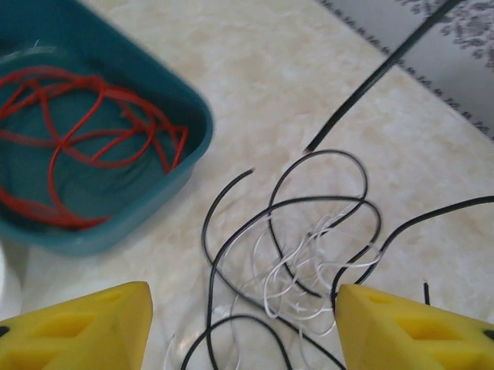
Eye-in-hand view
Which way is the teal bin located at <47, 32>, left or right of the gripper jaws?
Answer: Left, judging by the image.
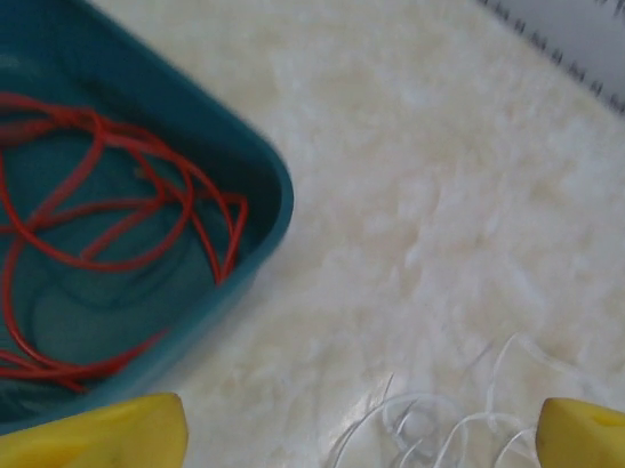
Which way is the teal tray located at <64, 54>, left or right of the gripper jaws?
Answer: Left, judging by the image.
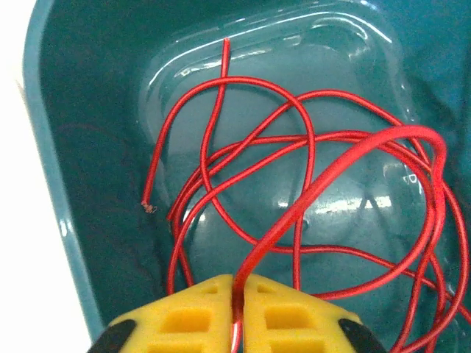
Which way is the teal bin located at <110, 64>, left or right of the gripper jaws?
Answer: Left, judging by the image.
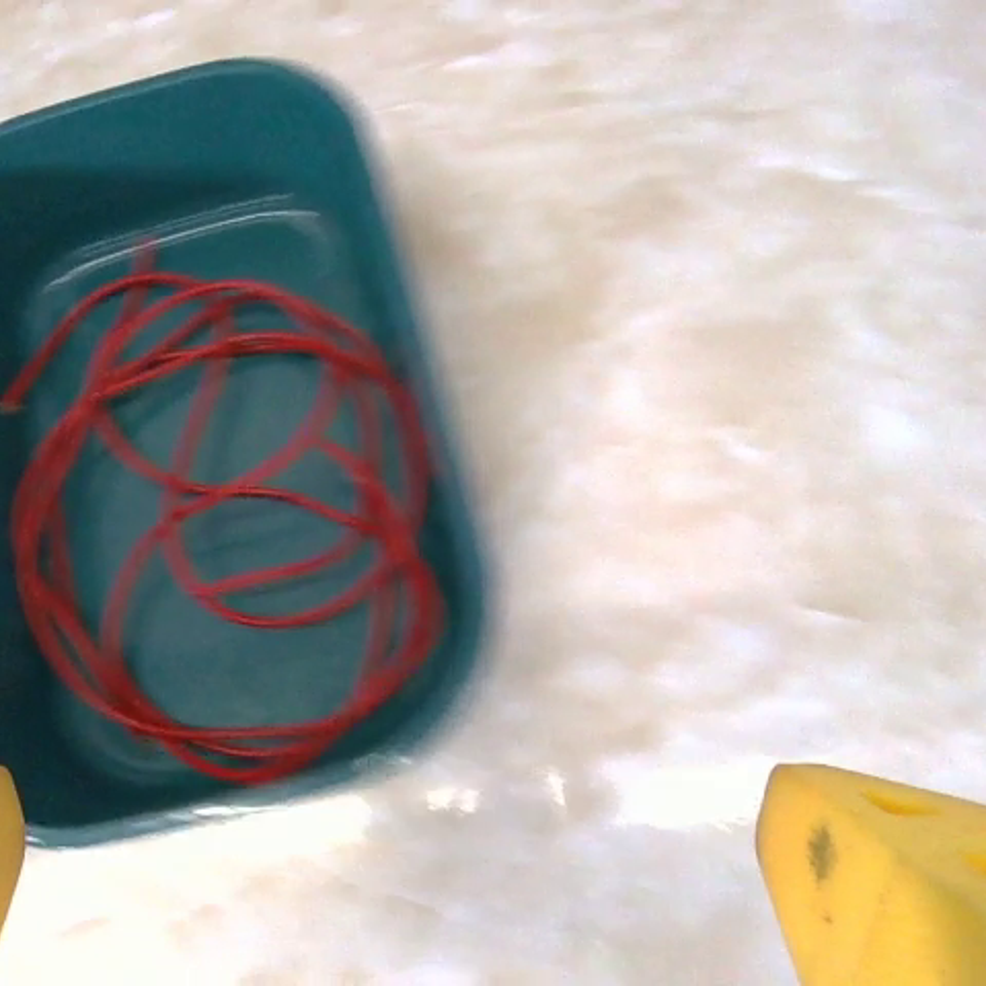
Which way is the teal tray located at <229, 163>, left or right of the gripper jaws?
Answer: Left, judging by the image.
